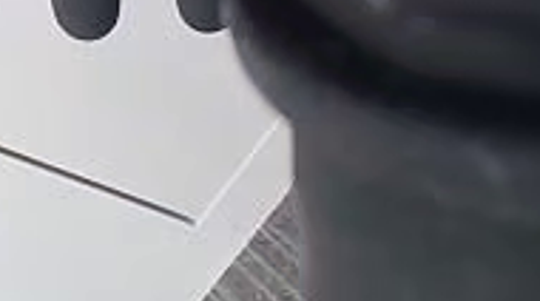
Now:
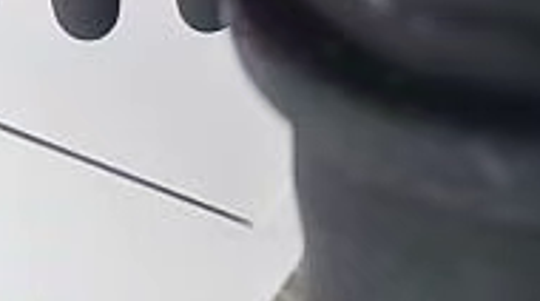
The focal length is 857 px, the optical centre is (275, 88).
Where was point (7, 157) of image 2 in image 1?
out of view
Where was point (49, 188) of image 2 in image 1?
out of view
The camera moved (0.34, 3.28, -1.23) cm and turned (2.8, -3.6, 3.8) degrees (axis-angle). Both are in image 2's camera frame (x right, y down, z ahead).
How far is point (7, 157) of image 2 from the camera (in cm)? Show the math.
Match in image 1: out of view, so can't triangulate
Estimated depth ≈ 48.6 cm
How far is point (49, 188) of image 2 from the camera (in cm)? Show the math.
Match in image 1: out of view, so can't triangulate
Estimated depth ≈ 51.6 cm
